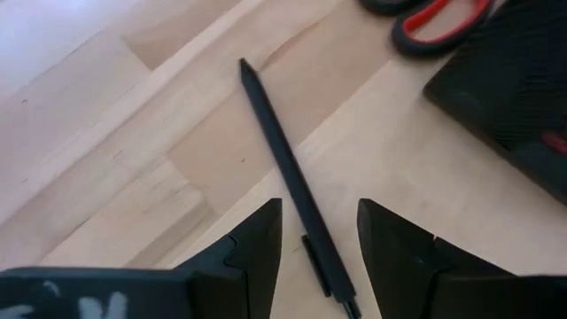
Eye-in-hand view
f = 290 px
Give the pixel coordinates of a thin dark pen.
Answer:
(283, 168)
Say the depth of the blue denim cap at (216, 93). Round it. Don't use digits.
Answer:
Not in the image.
